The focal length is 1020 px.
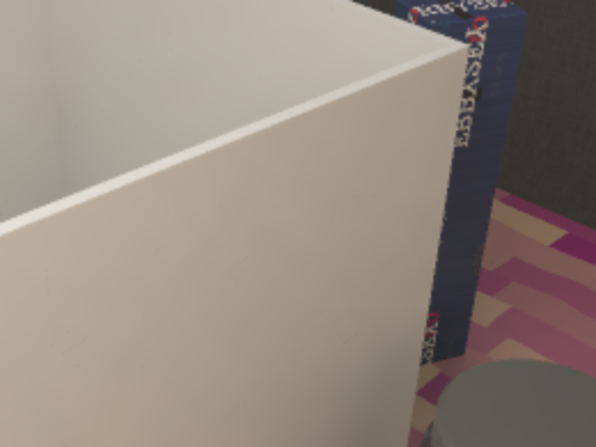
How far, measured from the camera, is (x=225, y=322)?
31.6cm

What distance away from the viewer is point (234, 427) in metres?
0.345

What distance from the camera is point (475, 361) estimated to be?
1.822ft

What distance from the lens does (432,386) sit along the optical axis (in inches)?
21.09

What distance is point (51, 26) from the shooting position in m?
0.532

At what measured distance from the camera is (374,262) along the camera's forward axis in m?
0.366
